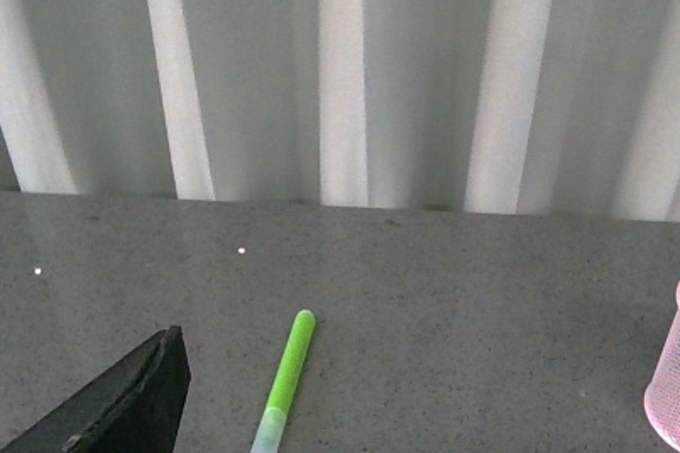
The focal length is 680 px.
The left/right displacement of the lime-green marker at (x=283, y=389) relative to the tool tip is 79 mm left.
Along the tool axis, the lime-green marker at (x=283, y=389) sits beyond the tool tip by 247 mm.
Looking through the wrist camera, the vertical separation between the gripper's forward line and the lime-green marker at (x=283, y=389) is 248 mm down.
